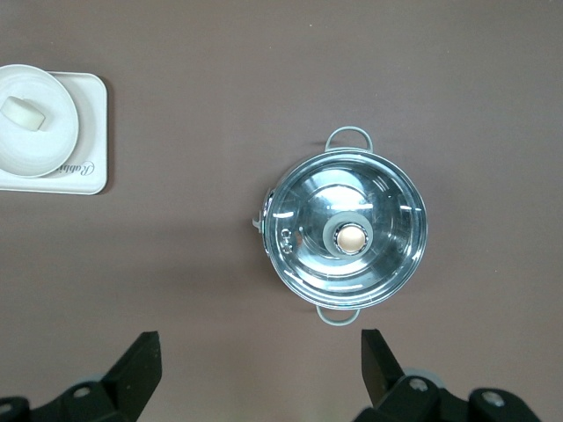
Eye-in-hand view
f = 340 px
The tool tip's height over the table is 47.9 centimetres.
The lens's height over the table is 63.6 centimetres.
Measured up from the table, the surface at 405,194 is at 10.8 centimetres.
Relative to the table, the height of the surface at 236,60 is 0.0 centimetres.
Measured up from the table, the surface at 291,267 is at 10.7 centimetres.
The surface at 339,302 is 12.7 centimetres above the table.
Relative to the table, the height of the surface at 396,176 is 11.7 centimetres.
